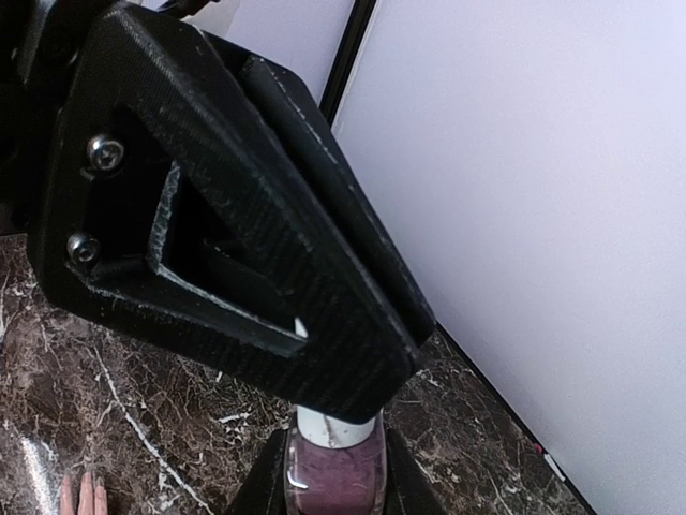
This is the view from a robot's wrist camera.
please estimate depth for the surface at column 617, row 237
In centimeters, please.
39.4 cm.
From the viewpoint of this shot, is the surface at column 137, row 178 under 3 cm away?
No.
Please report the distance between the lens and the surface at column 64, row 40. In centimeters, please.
4.6 cm.
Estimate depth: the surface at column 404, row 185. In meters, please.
0.672 m.
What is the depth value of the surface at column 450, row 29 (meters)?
0.516 m.
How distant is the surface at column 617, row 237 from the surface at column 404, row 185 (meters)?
0.390 m.
